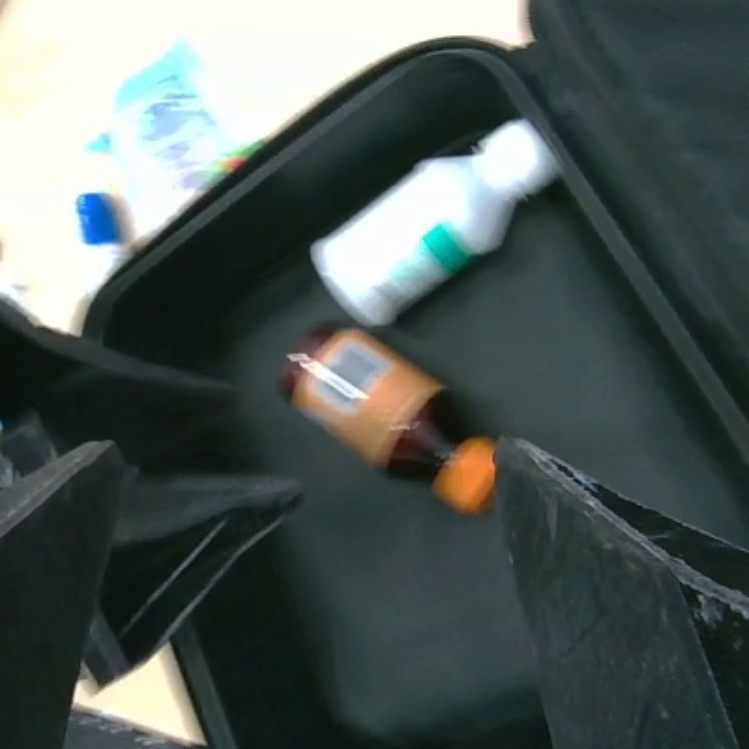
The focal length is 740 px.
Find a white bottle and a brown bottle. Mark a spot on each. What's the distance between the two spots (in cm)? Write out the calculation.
White bottle: at (448, 212), depth: about 29.6 cm
Brown bottle: at (356, 386), depth: about 30.5 cm
Gap in the image plane: about 7.9 cm
Depth gap = 30.5 - 29.6 = 0.9 cm
Total distance = sqrt(gap in the image plane^2 + depth gap^2) = sqrt(7.9^2 + 0.9^2) = 8.0 cm
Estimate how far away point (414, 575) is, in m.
0.333
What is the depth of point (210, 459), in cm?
38.0
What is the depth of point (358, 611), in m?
0.345
